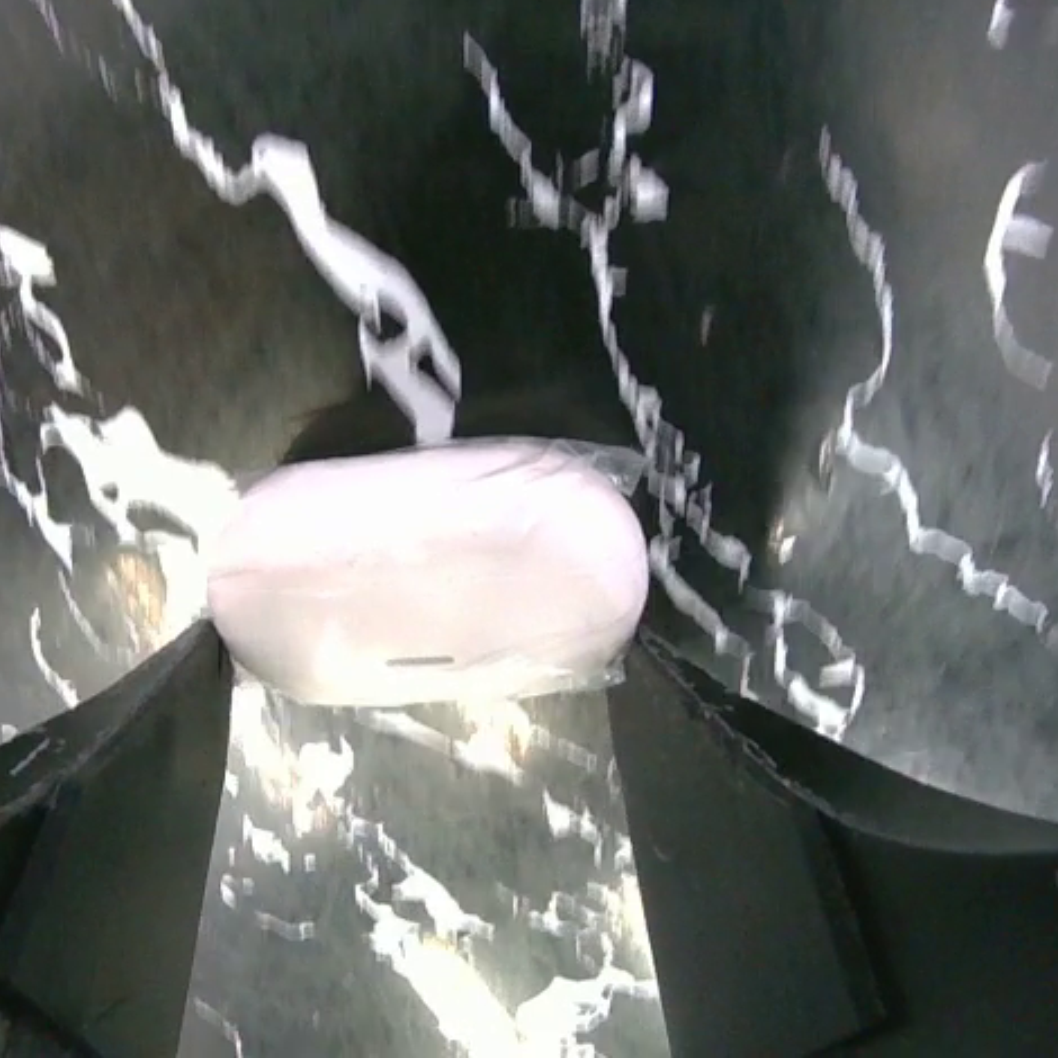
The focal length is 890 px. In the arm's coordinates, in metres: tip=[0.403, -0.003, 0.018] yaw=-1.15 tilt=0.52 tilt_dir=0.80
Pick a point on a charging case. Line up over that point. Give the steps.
Charging case: pixel (460, 572)
Spot straight below the gripper: (421, 642)
Offset right in the image ≈ 0.010 m
Offset up in the image ≈ 0.023 m
Image right, in the arm's axes = (cos(yaw), sin(yaw)) = (cos(-1.15), sin(-1.15)) = (0.408, -0.913)
Image up, in the arm's axes = (-sin(yaw), cos(yaw)) = (0.913, 0.408)
Move = offset right × image right + offset up × image up = 0.010 × (0.408, -0.913) + 0.023 × (0.913, 0.408) = (0.025, 0.000) m
Goal = tip + move = (0.403, -0.003) + (0.025, 0.000) = (0.428, -0.003) m
Length of the move = √(0.025² + 0.000²) = 0.025 m
Lined up to begin with (within 0.02 m)? 0.025 ≥ 0.02, so no
